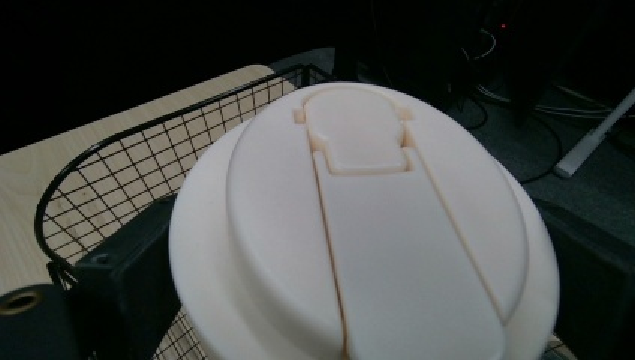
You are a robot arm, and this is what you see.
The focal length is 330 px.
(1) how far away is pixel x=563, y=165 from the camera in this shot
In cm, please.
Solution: 137.5 centimeters
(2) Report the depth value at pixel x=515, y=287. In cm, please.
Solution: 5.6 centimeters
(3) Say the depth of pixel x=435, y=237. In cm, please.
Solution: 6.1 centimeters
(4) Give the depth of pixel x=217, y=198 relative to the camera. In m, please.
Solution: 0.074 meters
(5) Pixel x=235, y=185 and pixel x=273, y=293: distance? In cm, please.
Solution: 2.3 centimeters
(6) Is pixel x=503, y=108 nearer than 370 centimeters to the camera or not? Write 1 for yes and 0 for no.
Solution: 1
